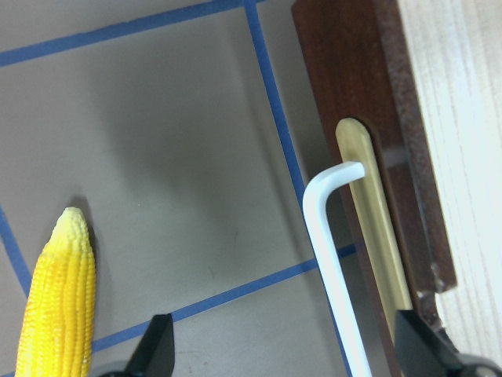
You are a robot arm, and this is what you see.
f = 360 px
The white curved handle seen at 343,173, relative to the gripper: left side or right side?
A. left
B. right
B
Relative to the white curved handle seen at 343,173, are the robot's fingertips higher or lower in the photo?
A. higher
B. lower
B
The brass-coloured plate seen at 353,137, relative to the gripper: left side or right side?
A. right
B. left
A
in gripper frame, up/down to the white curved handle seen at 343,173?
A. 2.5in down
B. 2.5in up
B
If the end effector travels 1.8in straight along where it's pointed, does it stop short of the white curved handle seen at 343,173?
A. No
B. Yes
A
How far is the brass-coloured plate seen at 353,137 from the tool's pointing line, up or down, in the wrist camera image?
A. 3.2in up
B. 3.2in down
A
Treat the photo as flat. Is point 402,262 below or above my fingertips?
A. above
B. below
A
